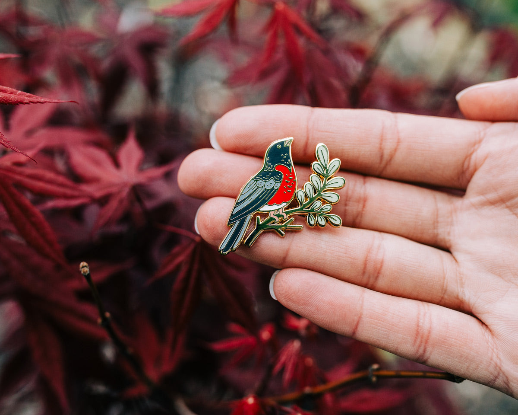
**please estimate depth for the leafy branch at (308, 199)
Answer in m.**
0.139

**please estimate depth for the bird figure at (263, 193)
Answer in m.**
0.138

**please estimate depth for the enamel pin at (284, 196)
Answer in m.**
0.141

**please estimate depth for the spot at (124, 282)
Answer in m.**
0.141

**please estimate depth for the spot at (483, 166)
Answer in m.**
0.145

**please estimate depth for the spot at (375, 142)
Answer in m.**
0.145

